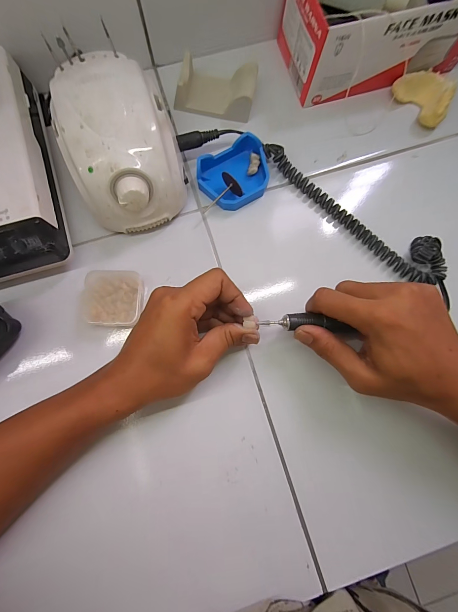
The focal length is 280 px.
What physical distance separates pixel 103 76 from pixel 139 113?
4.2 centimetres

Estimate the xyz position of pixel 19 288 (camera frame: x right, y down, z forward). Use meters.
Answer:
(-0.220, -0.018, 0.298)

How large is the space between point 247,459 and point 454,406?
0.183 metres

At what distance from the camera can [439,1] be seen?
0.269 metres

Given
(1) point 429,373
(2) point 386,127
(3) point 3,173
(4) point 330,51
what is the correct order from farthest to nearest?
(2) point 386,127, (4) point 330,51, (3) point 3,173, (1) point 429,373

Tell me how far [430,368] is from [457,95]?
14.72 inches

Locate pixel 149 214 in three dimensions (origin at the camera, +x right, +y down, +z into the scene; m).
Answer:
(-0.080, -0.092, 0.287)

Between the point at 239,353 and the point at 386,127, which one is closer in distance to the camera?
the point at 239,353

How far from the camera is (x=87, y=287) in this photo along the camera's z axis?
289 mm

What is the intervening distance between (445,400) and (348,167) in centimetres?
26.2

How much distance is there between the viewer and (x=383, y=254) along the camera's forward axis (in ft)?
1.015

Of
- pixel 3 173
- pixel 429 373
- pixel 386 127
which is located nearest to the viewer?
pixel 429 373

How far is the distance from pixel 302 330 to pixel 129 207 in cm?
19.3

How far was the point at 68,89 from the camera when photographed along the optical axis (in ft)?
0.808

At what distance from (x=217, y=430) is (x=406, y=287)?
0.216 metres

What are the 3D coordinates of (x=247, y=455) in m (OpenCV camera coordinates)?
(0.018, 0.148, 0.282)

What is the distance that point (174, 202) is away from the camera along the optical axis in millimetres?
290

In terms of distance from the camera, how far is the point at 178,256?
31.1 centimetres

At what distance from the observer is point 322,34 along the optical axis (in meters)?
0.269

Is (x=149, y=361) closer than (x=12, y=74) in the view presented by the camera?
Yes

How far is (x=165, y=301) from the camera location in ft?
0.723

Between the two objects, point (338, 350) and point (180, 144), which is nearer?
point (338, 350)

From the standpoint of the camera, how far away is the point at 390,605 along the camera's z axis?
0.267 meters
